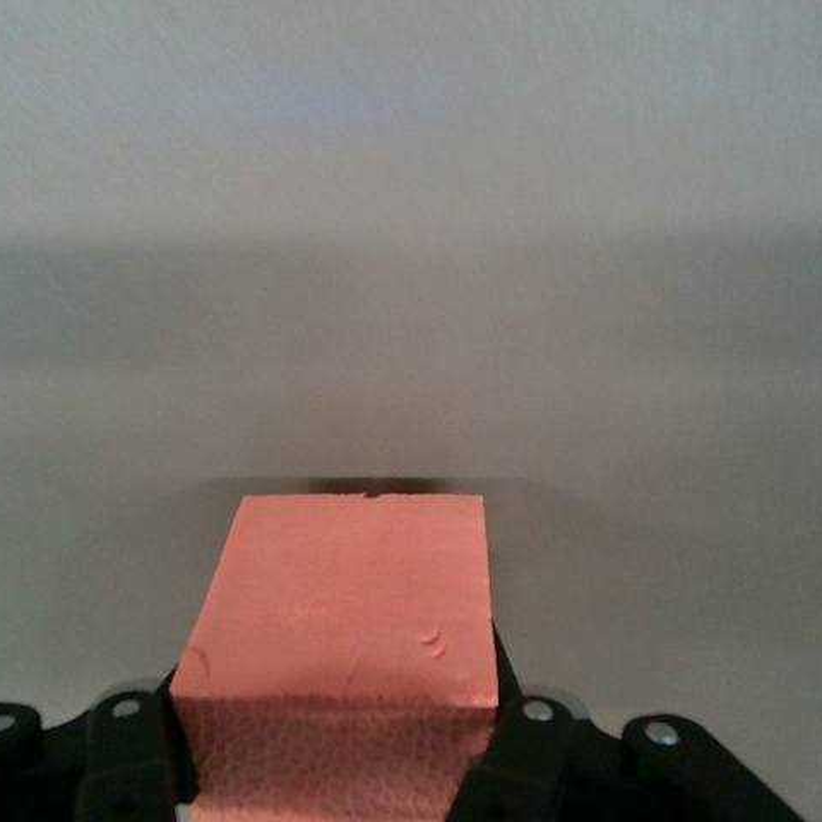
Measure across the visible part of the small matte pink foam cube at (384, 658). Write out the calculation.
Physical span ≈ 5.7 cm
Edges: (182, 658), (494, 658)
Span in pixels = 494 - 182 = 312 px
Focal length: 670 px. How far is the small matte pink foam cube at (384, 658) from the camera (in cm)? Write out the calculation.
Depth = focal length · physical span / span in pixels = 670 · 5.7 / 312 = 12.2 cm
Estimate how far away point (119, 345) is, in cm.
17.2
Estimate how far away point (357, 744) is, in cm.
11.5
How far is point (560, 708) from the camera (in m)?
0.12
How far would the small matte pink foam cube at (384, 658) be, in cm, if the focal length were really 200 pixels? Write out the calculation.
Depth = focal length · physical span / span in pixels = 200 · 5.7 / 312 = 3.7 cm
